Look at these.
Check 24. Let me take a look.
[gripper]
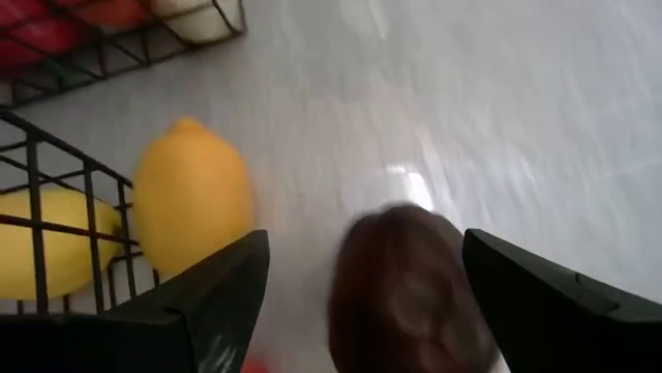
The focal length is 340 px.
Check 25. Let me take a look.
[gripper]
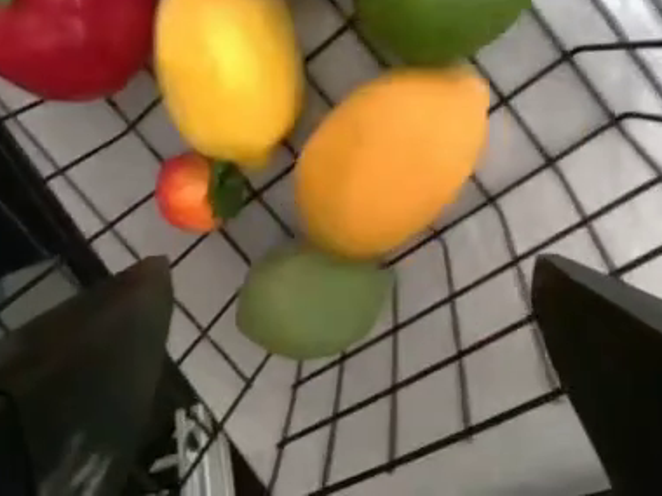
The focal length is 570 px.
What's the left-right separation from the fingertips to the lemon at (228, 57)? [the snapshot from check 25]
0.034m left
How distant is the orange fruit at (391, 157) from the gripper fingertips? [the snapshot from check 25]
approximately 0.070m
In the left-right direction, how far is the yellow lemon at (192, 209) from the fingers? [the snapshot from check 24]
0.071m left
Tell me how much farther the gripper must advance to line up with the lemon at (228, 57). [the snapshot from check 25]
approximately 0.088m
